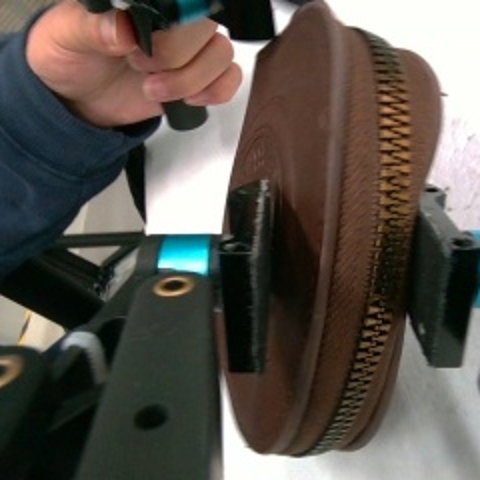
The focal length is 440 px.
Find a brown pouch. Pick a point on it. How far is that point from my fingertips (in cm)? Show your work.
Where the fingertips would meet: at (331, 264), depth ≈ 11.2 cm
Brown pouch: at (343, 115), depth ≈ 9.7 cm
Ahead = object depth − fingertip depth = 9.7 − 11.2 = -1.5 cm
Right of the fingertips ≈ 0.1 cm
Down from the fingertips ≈ -3.4 cm
Straight-line distance = √(ahead² + right² + down²) = √((-1.5)² + 0.1² + (-3.4)²) = 3.7 cm
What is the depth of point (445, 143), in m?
0.158
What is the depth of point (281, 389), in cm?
9.9
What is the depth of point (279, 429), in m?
0.107
